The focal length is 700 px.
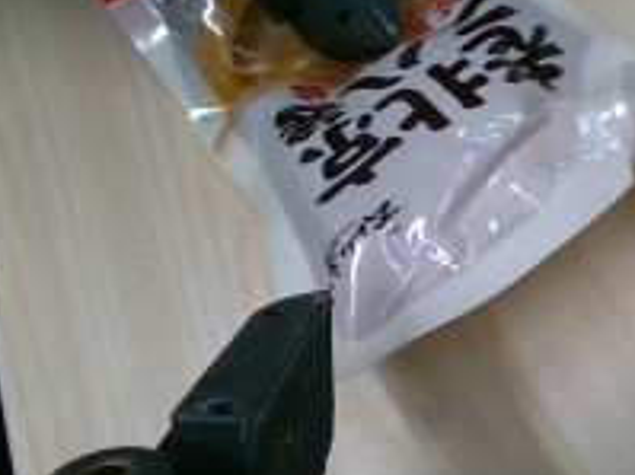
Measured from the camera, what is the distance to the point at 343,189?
5.40 inches

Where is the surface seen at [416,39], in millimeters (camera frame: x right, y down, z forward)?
(22, -43, 153)

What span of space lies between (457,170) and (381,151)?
0.058 ft

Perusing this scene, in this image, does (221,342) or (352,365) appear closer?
(352,365)

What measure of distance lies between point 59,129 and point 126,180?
3.4 cm

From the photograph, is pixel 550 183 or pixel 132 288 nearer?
pixel 550 183

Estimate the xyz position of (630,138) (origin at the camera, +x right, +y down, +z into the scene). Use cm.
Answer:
(5.8, -1.9, 12.2)

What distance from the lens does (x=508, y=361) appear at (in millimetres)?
127

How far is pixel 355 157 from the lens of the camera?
140mm

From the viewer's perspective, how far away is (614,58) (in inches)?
5.22

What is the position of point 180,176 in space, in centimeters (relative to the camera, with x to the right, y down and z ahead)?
(-3.3, -1.5, 18.7)

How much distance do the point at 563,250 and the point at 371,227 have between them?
0.130 ft

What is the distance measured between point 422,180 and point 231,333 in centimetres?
5.7

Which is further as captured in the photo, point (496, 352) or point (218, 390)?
point (496, 352)

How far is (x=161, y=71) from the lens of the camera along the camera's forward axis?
0.198 metres

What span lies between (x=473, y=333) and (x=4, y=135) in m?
0.156

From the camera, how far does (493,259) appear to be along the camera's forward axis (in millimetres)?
119

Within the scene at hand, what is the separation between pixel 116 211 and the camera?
19.0cm

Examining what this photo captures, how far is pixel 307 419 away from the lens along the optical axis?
79 millimetres

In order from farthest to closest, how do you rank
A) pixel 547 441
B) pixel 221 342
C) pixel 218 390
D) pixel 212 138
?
1. pixel 212 138
2. pixel 221 342
3. pixel 547 441
4. pixel 218 390

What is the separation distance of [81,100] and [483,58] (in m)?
0.127

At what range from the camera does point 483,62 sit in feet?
0.452

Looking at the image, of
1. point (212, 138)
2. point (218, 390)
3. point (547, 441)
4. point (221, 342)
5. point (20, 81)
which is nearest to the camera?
point (218, 390)
